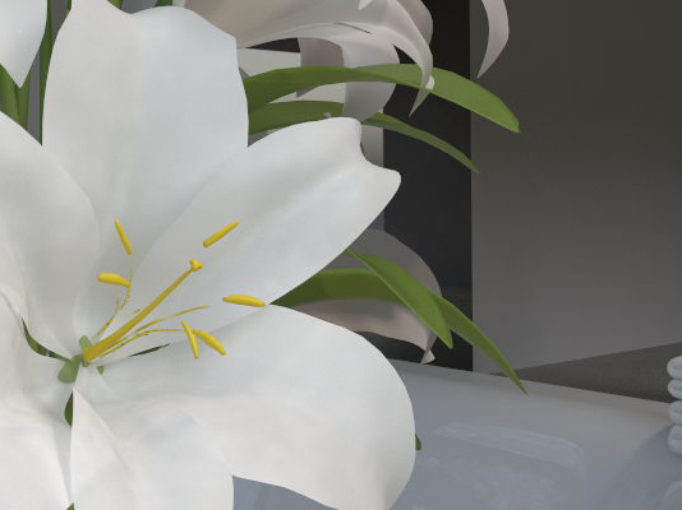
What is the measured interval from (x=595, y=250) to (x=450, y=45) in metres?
1.44

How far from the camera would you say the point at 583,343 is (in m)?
5.84

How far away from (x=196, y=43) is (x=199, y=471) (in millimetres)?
147

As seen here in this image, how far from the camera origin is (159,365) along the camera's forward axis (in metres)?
0.40

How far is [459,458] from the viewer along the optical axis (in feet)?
6.88

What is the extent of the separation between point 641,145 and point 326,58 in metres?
5.70

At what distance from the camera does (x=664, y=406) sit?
194 cm

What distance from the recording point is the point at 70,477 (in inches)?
12.4

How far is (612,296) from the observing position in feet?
19.6

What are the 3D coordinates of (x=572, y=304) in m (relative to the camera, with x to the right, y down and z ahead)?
(1.19, 0.25, 5.78)

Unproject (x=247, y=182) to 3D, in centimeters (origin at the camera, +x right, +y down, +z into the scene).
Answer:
(-3, -2, 37)

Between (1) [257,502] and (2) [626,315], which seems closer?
(1) [257,502]

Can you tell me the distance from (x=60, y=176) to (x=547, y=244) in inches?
213

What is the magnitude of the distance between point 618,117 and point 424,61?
5757mm

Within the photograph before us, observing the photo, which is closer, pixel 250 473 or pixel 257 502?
pixel 250 473

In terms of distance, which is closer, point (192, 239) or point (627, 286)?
point (192, 239)

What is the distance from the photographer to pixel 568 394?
6.80 feet

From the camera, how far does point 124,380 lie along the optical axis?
402 millimetres

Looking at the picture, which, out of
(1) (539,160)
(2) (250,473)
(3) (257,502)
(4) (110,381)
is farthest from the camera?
(1) (539,160)

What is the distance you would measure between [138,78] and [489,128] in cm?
506

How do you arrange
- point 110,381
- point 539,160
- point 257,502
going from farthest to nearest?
1. point 539,160
2. point 257,502
3. point 110,381

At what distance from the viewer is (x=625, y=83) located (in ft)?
19.6

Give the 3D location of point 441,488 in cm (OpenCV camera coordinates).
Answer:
(19, 43, 211)
